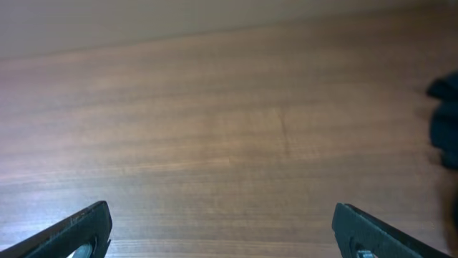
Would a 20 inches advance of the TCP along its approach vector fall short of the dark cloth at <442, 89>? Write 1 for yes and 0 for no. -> 0
